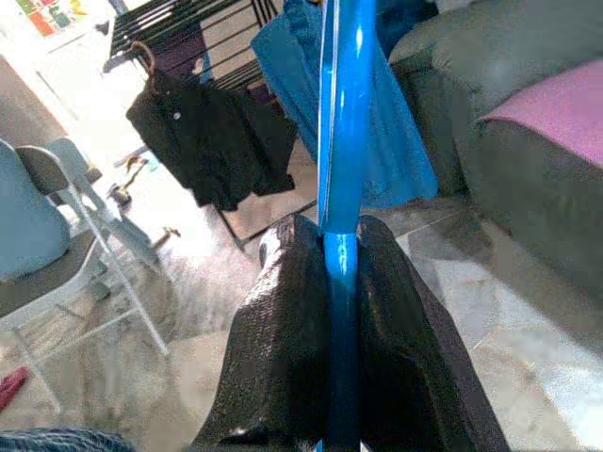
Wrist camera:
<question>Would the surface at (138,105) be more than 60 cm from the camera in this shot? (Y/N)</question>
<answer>Y</answer>
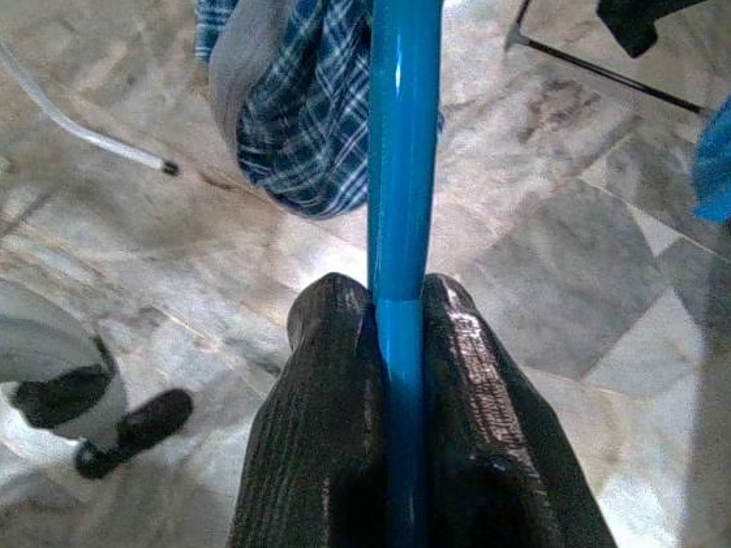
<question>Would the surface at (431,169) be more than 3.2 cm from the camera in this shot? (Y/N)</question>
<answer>Y</answer>
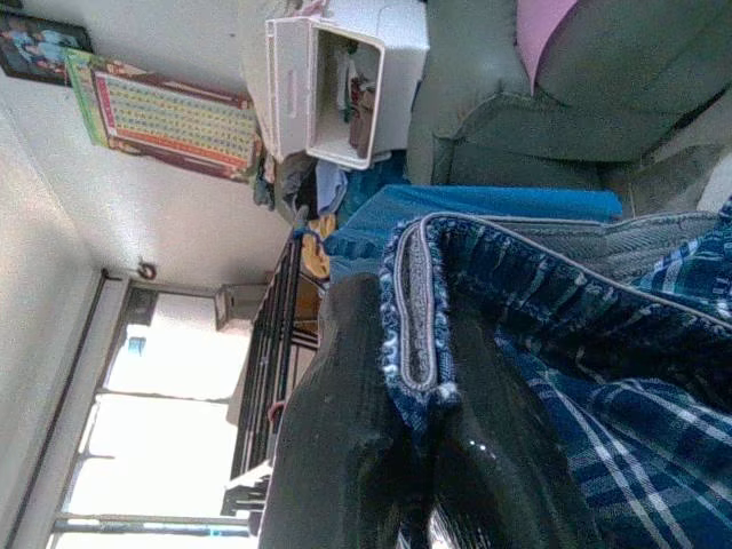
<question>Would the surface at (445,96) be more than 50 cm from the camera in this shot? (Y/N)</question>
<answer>Y</answer>
